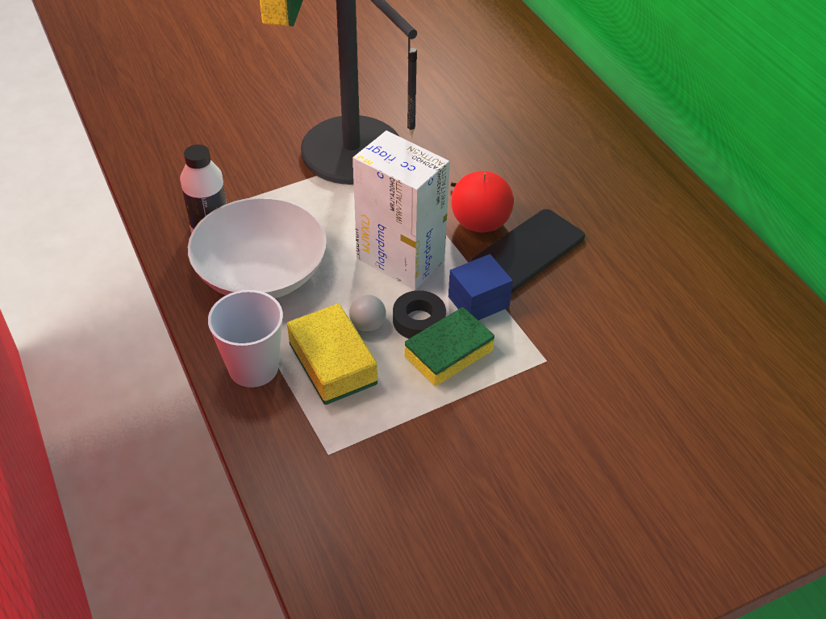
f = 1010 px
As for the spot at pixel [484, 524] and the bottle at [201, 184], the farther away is the bottle at [201, 184].
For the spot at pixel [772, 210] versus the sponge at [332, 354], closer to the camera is the sponge at [332, 354].
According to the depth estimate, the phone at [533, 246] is 1.3 m from the camera.
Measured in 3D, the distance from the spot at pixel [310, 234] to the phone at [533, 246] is 0.3 m.
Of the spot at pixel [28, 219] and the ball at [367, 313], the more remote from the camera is the spot at pixel [28, 219].
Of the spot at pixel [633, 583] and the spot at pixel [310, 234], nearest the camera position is the spot at pixel [633, 583].
